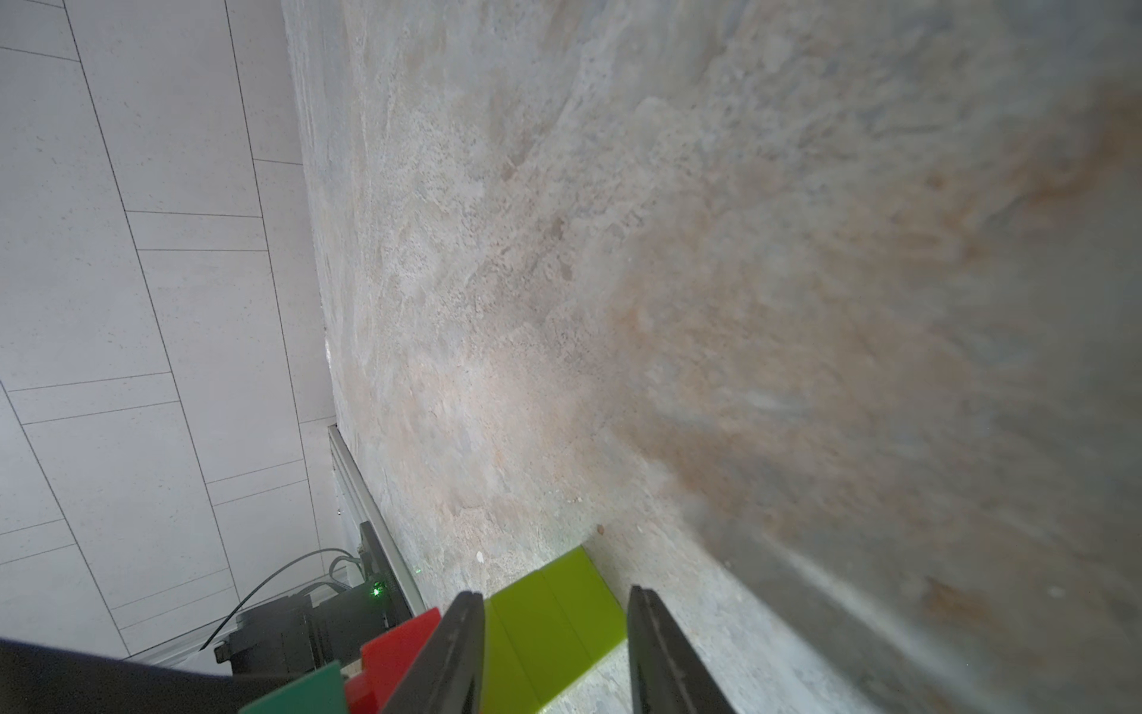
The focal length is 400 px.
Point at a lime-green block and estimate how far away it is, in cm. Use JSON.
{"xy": [596, 616], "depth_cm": 13.1}
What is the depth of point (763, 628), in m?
0.096
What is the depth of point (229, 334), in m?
0.538
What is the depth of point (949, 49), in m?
0.057
